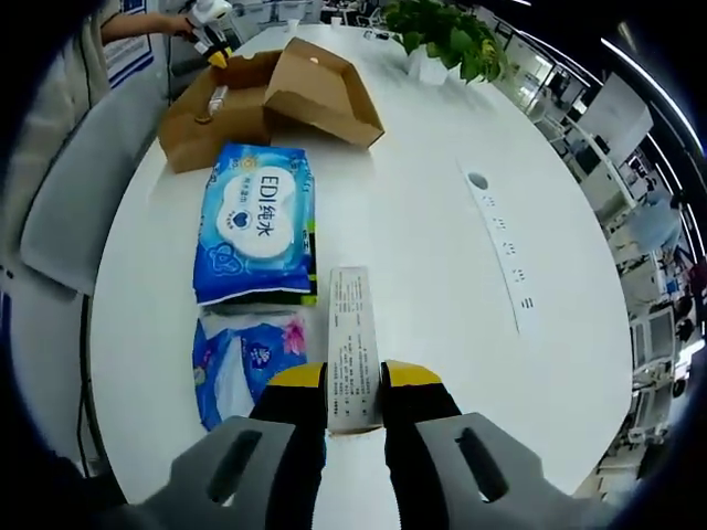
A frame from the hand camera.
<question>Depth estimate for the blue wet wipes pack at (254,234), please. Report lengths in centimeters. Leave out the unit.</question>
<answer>18.8</answer>
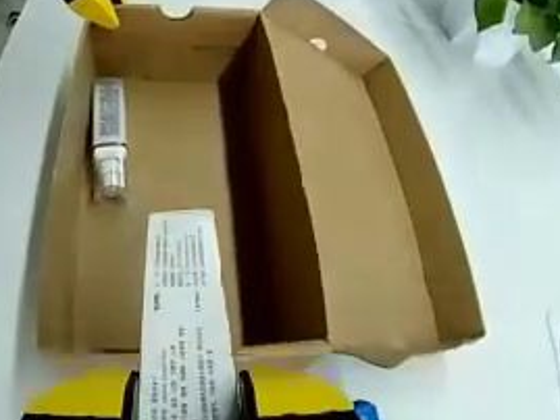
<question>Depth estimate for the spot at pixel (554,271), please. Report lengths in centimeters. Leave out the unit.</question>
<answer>42.6</answer>
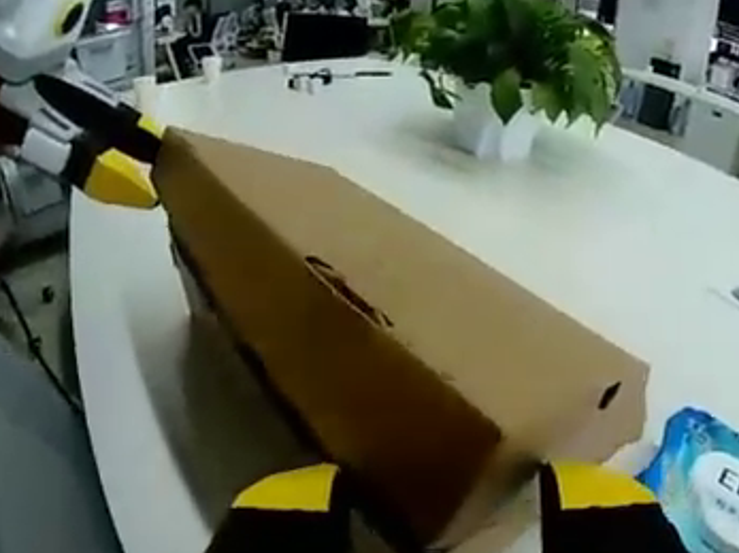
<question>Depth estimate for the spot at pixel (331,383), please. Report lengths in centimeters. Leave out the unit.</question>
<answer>11.8</answer>
